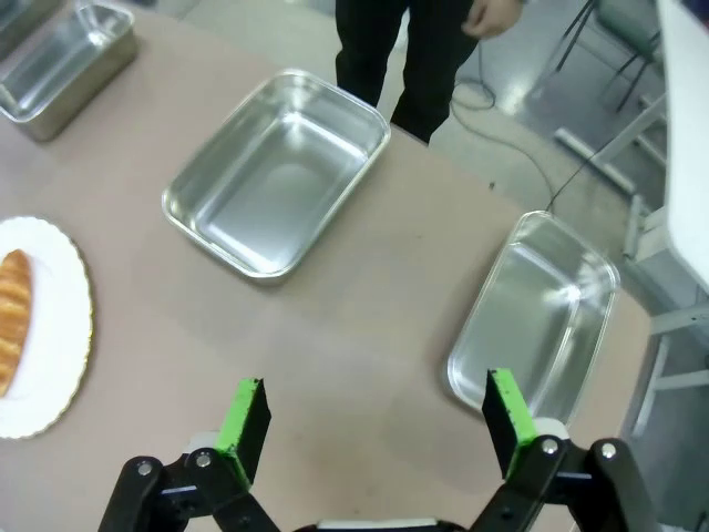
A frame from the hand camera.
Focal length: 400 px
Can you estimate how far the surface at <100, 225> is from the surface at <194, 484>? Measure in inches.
13 in.
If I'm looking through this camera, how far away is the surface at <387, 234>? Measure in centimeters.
37 cm.
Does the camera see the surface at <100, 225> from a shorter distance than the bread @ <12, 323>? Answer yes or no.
No.
